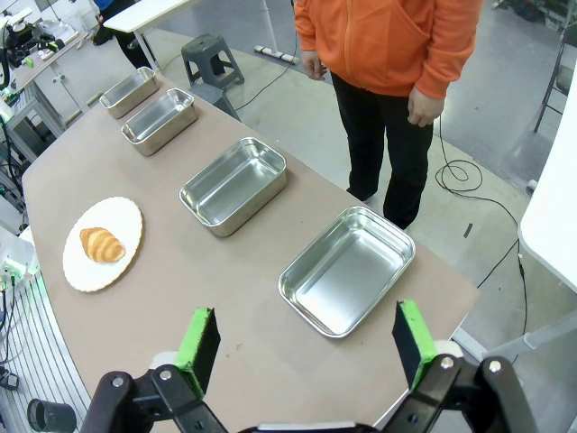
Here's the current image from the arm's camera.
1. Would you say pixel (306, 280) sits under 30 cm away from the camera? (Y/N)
N
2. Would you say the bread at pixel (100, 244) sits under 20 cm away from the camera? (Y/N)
N
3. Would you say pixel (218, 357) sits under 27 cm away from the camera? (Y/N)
N
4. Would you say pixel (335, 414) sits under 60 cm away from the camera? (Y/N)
Y
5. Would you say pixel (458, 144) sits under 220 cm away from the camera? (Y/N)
Y
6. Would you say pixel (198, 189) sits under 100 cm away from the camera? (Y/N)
Y
